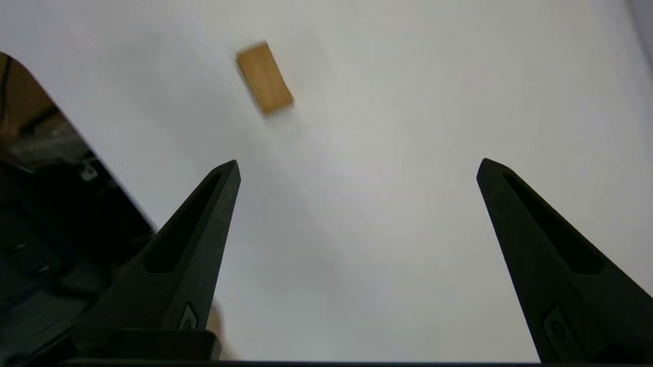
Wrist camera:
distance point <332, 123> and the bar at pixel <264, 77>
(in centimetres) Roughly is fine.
10
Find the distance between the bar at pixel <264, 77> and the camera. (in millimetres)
322
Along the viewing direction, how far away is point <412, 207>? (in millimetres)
408
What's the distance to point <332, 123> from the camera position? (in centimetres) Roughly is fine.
38
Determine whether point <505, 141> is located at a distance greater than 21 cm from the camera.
Yes
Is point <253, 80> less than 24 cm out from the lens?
No
